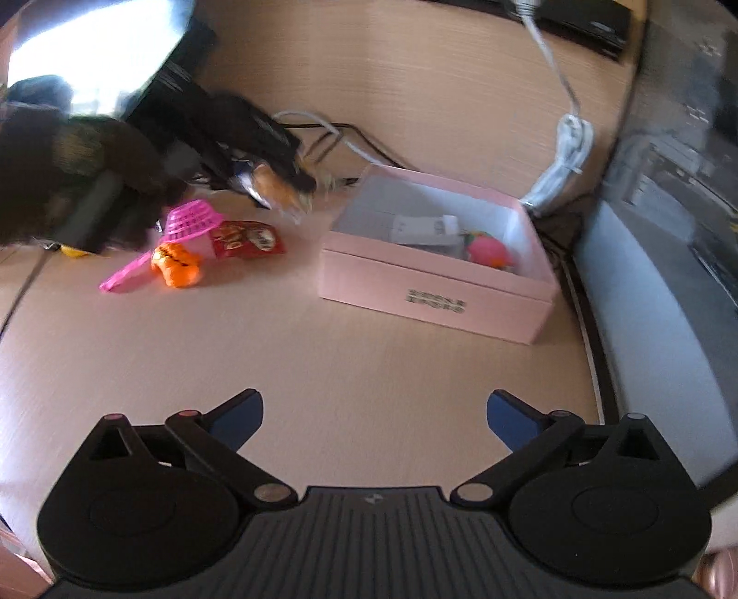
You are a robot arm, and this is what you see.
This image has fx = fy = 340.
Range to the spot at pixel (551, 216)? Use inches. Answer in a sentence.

The distance from the camera to the spot at pixel (551, 216) is 16.1 inches.

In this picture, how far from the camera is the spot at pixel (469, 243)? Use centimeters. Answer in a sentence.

Along the camera's viewing axis, the spot at pixel (469, 243) is 37.7 centimeters out.

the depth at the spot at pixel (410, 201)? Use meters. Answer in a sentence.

The camera is separated from the spot at pixel (410, 201) by 0.427 meters.

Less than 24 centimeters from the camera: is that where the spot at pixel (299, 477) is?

yep

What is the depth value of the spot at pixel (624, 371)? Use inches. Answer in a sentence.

The spot at pixel (624, 371) lies at roughly 8.5 inches from the camera.

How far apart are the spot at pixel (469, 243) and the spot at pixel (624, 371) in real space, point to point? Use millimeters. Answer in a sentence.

The 3D distance between the spot at pixel (469, 243) and the spot at pixel (624, 371) comes to 223 millimeters.

